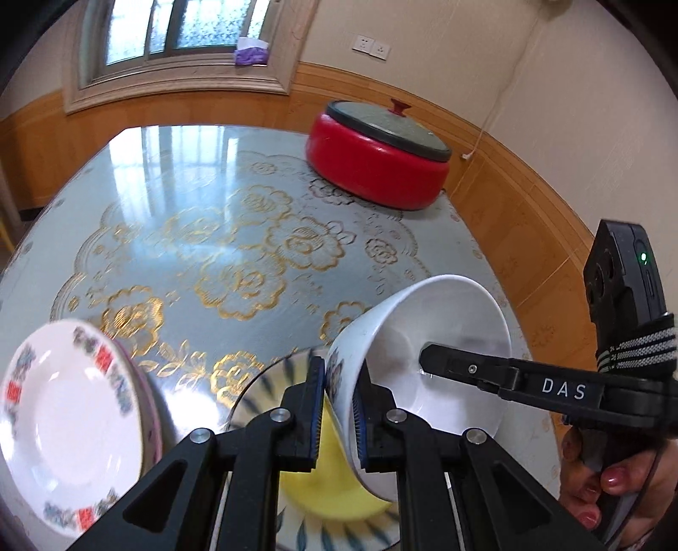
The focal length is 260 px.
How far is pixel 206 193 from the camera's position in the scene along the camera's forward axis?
37.4 cm

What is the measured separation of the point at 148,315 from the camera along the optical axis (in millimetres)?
232

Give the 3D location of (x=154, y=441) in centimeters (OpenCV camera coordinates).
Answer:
(-14.3, 11.3, 14.1)

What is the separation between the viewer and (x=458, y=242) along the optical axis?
1.673 feet

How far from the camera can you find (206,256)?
0.30m

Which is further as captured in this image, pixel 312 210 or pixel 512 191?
pixel 512 191

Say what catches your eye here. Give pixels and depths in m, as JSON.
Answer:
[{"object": "dark lid", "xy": [385, 129], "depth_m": 0.389}, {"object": "round table", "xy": [190, 204], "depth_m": 0.349}, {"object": "white bowl", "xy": [445, 322], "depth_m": 0.149}]

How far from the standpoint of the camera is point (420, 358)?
0.518 feet

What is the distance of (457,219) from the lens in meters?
0.58

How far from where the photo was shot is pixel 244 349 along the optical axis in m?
0.25

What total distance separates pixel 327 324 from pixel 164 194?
0.35m

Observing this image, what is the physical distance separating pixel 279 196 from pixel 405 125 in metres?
0.29

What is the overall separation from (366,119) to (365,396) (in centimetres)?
47.1

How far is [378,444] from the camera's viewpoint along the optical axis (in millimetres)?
69

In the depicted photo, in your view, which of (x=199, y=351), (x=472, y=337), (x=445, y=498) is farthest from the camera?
(x=199, y=351)

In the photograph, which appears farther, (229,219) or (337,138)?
(337,138)

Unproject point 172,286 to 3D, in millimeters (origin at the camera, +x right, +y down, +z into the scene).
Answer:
(-196, -10, 263)

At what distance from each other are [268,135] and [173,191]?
344mm
